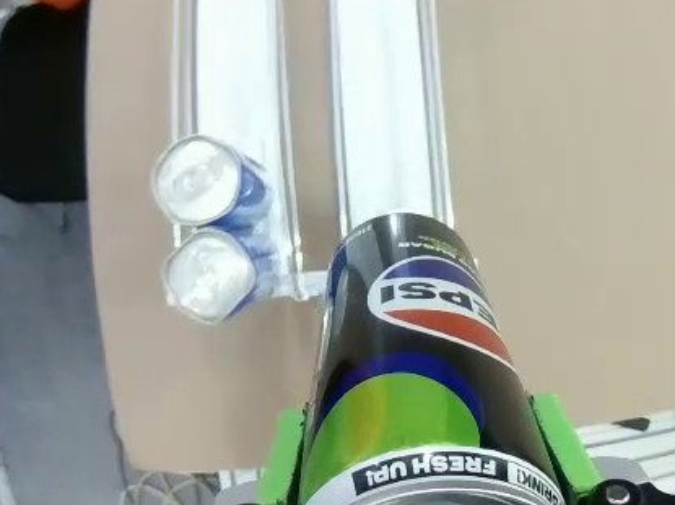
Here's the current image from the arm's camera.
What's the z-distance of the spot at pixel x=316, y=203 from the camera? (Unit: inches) 18 inches
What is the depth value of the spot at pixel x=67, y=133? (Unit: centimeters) 98 centimeters
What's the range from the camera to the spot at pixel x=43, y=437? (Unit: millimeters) 1394 millimeters
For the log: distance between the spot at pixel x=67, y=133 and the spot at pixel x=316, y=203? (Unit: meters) 0.72 meters
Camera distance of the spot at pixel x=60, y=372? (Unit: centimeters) 139 centimeters
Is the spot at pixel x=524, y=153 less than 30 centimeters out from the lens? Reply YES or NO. NO
